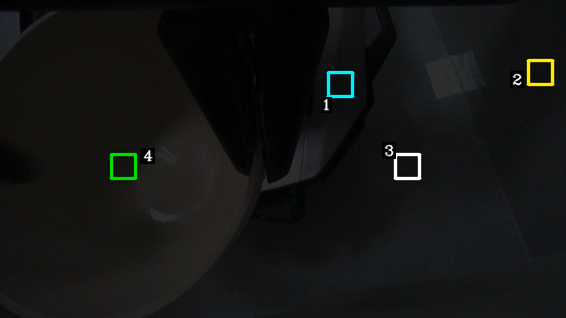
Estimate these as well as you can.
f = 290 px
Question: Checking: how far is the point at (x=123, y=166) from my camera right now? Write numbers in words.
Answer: sixteen centimetres

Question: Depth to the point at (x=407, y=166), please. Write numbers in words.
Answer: sixty-two centimetres

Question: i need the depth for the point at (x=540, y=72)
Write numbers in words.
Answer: forty-one centimetres

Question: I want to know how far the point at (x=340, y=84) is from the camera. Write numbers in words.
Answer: forty-five centimetres

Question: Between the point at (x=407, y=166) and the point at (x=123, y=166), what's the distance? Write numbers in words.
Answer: fifty-nine centimetres

